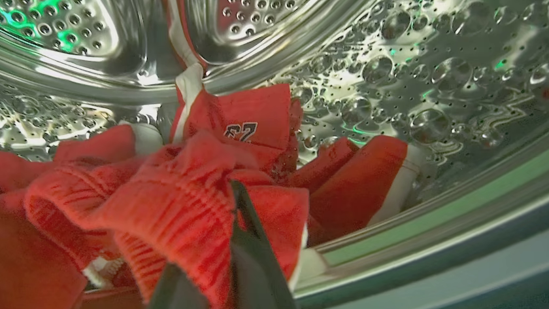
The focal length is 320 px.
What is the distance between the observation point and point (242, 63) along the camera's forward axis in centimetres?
30.1

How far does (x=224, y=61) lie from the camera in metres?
0.30

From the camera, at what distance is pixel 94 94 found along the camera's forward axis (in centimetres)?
28.1

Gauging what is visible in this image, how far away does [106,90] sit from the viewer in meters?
0.29

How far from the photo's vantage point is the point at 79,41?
0.26m

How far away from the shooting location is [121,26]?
0.27 metres
